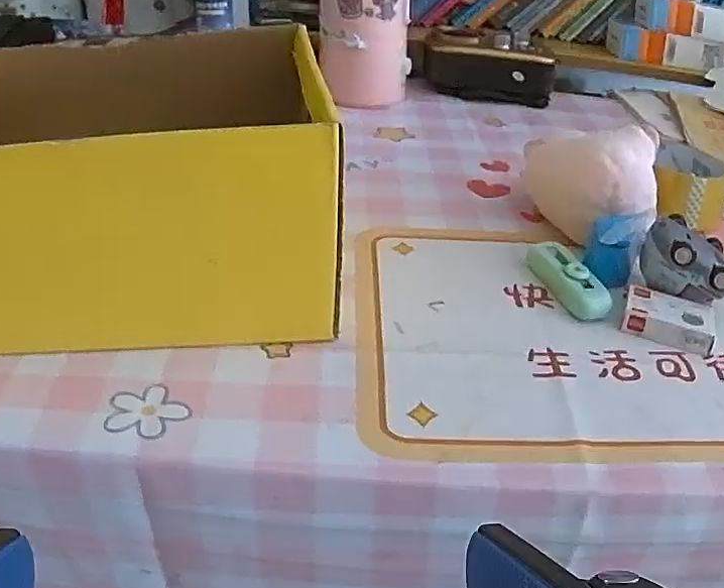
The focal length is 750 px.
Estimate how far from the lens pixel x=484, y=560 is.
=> Approx. 12.8 centimeters.
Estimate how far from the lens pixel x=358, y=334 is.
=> Approx. 39.6 centimeters.
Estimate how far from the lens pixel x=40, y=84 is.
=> Approx. 48.6 centimeters.
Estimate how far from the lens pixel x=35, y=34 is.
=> Approx. 78.2 centimeters.
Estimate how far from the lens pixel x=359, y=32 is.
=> Approx. 66.9 centimeters.
